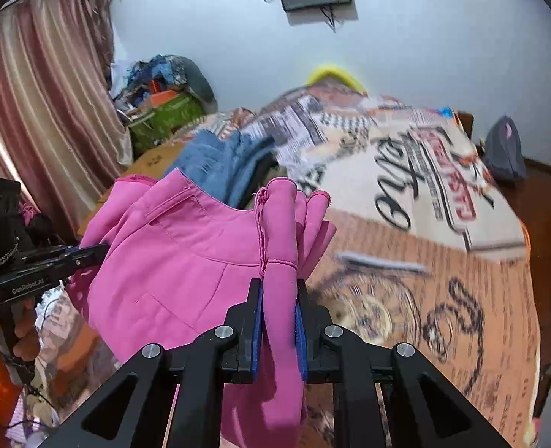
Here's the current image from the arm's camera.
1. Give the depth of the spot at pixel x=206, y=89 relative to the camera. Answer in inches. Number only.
57.8
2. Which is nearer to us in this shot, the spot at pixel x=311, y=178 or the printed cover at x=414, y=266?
printed cover at x=414, y=266
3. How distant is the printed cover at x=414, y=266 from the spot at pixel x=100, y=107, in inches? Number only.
78.6
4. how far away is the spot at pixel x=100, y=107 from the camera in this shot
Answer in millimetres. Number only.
1226
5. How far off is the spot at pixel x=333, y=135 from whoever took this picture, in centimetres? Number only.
53.9
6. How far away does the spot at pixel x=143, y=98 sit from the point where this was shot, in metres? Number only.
1.347
